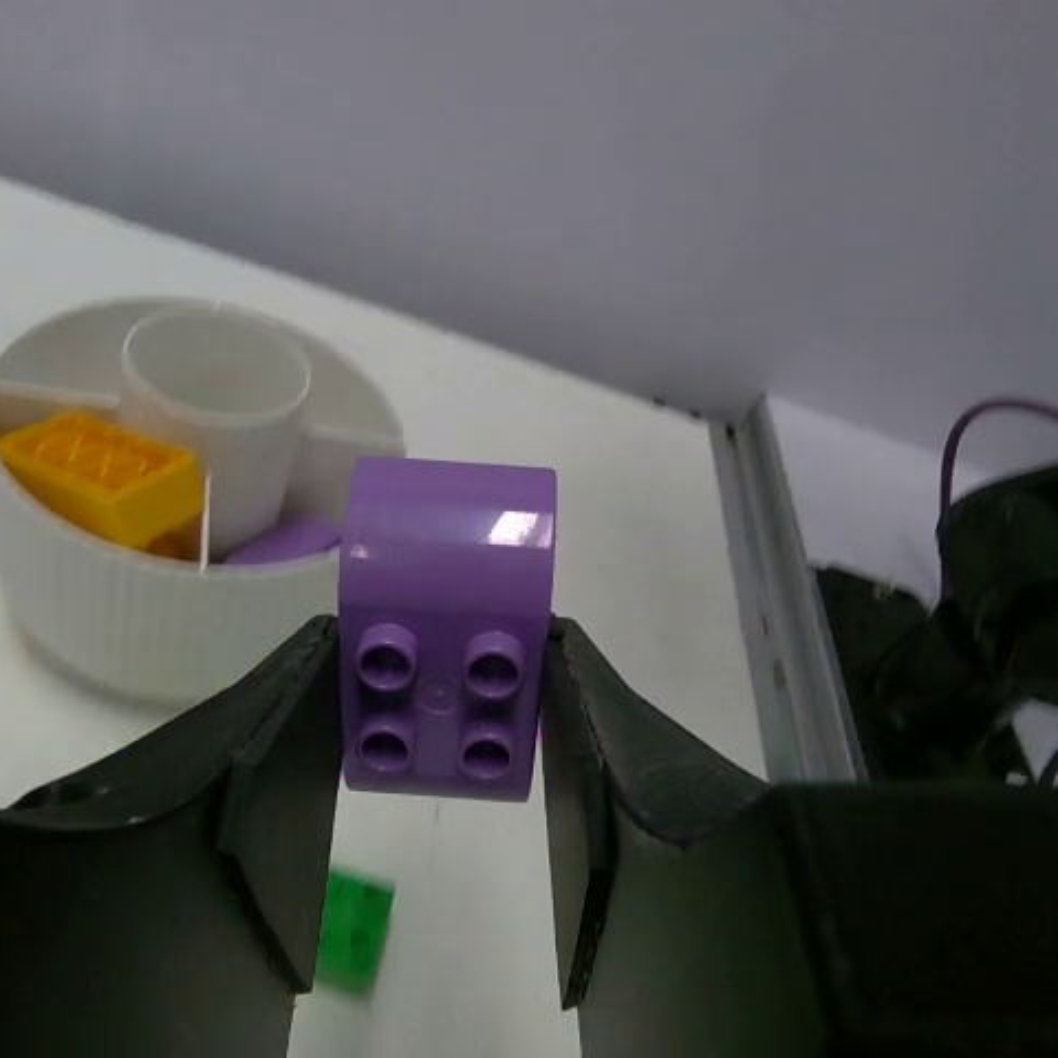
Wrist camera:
**Question:** Say which is more distant from the camera: the green lego at pixel column 355, row 902 or the purple lego at pixel column 450, row 541. Return JSON.
**Answer:** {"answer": "green lego"}

**Question:** Looking at the purple lego at pixel column 450, row 541, how wide is it in cm? Return JSON.
**Answer:** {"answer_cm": 3.1}

**Question:** How long would the purple lego at pixel column 450, row 541 be if I held it up to a ruler in cm? Return JSON.
**Answer:** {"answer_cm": 5.6}

**Question:** How much distance separates the camera from the white bowl at pixel column 155, row 629 in cm? Return JSON.
**Answer:** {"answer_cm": 28.0}

